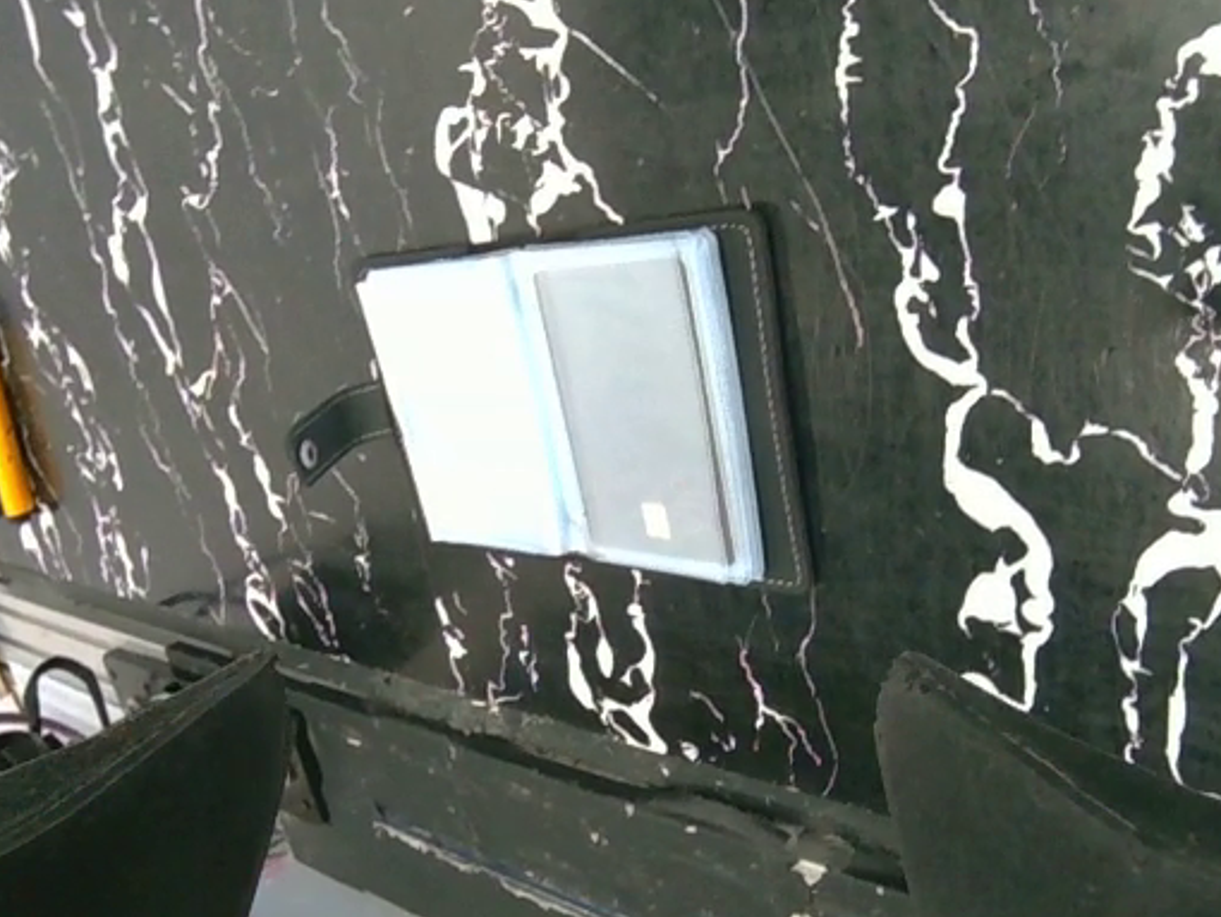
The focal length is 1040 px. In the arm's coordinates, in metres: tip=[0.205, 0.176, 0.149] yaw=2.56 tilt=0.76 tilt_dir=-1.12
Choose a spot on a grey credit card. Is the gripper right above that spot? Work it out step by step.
Grey credit card: at (616, 307)
Spot straight below the gripper: (950, 398)
Error right in the picture ≈ -0.088 m
Error up in the picture ≈ 0.009 m
Picture right, in the arm's axes = (cos(yaw), sin(yaw)) = (cos(2.56), sin(2.56)) = (-0.836, 0.549)
Picture up, in the arm's axes = (-sin(yaw), cos(yaw)) = (-0.549, -0.836)
Move = error right · picture right + error up · picture up = -0.088 · (-0.836, 0.549) + 0.009 · (-0.549, -0.836) = (0.069, -0.056) m
New position = tip + move = (0.205, 0.176) + (0.069, -0.056) = (0.274, 0.120) m
Distance to move = √(0.069² + (-0.056)²) = 0.089 m
Lined up (within 0.02 m)? 0.089 ≥ 0.02, so no
